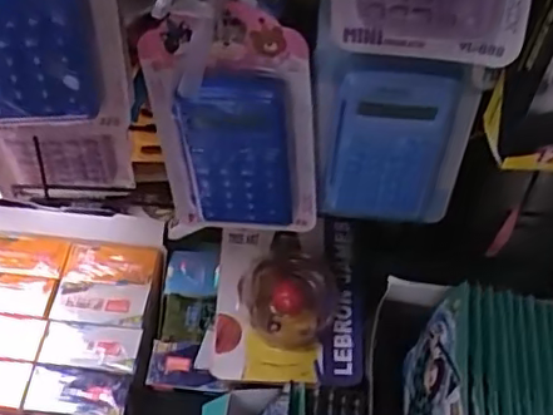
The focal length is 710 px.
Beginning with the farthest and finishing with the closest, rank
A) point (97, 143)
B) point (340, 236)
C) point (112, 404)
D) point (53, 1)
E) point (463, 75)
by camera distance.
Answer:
1. point (340, 236)
2. point (112, 404)
3. point (97, 143)
4. point (463, 75)
5. point (53, 1)

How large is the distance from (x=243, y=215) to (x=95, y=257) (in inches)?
7.33

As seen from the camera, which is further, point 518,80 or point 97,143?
point 97,143

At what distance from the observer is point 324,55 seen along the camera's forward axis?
37.2cm

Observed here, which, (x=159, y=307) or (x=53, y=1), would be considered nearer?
(x=53, y=1)

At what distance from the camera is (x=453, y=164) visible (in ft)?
1.39

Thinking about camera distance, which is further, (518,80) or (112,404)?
(112,404)

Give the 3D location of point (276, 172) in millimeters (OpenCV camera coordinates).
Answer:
(0, -20, 405)

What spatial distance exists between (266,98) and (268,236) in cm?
17.7

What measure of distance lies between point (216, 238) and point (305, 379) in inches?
6.38

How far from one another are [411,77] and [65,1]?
0.566ft

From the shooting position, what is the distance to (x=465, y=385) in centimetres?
36.6

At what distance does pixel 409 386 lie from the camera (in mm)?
427

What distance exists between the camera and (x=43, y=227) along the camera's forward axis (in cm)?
58.1

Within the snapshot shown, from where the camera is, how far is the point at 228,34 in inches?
14.25

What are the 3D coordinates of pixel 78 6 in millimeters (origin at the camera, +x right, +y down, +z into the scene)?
(-92, -93, 331)

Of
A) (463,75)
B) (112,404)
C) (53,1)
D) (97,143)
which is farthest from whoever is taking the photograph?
(112,404)

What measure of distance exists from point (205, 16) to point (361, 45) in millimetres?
80

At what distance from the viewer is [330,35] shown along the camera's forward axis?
363 millimetres

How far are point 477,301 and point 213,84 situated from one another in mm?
184

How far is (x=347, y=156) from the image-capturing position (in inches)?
16.12

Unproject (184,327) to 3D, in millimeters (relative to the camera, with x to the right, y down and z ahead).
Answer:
(-69, 91, 534)

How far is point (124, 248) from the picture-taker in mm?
571
